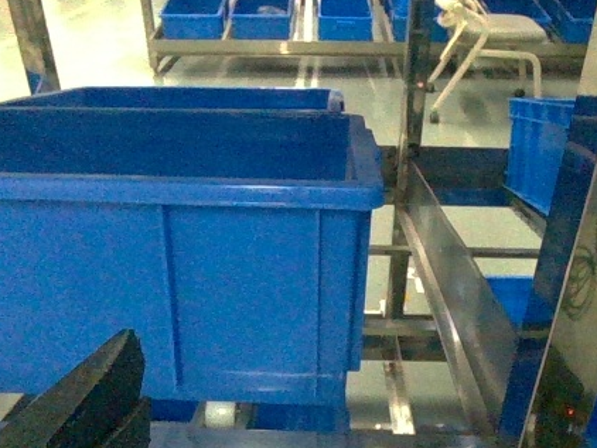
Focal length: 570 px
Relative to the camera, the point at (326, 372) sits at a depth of 410 mm.
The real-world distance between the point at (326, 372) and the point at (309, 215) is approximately 123 mm.
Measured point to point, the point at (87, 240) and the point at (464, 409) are 335 mm apart.
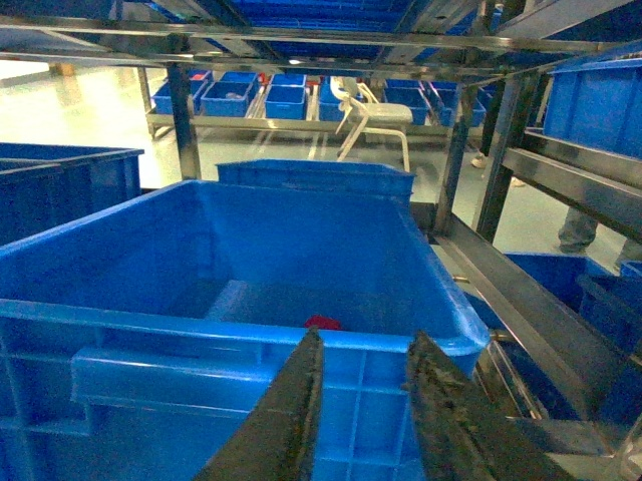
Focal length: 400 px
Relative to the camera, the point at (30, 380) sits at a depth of 222 mm.
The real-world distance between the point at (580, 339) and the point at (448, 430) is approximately 502 mm.
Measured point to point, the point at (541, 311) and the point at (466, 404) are 574 mm apart.
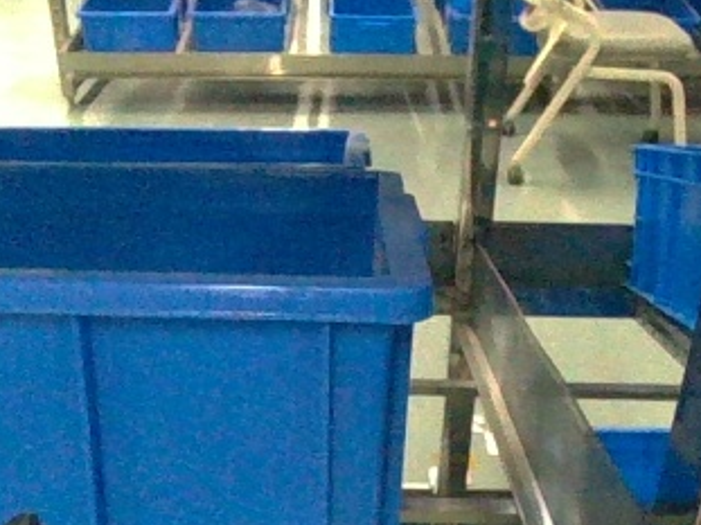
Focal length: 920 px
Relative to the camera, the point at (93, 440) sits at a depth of 373 mm.
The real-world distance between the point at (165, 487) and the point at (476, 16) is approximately 712 mm.
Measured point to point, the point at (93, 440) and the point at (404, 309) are 141 mm apart.
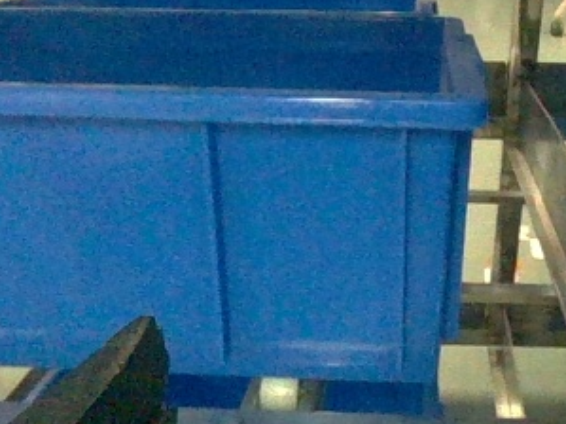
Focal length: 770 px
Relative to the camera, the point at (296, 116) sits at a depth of 371 mm.
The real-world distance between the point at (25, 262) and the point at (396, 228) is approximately 205 mm.
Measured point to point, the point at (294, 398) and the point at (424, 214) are 138 mm apart.
